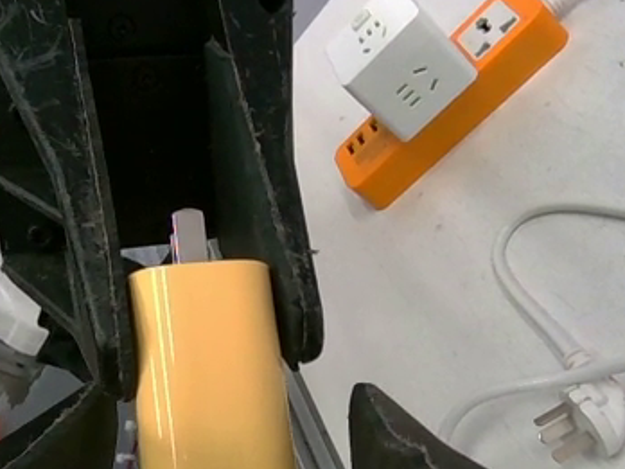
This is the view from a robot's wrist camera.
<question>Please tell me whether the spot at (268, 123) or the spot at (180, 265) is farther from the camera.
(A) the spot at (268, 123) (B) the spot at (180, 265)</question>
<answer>A</answer>
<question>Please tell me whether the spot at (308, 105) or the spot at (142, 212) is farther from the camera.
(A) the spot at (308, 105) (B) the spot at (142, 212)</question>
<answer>A</answer>
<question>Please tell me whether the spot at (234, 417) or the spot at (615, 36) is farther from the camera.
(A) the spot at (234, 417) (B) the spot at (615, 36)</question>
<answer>B</answer>
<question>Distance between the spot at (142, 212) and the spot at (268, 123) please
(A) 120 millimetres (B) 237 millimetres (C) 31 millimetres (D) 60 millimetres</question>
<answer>D</answer>
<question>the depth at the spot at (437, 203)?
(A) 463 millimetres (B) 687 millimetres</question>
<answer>A</answer>
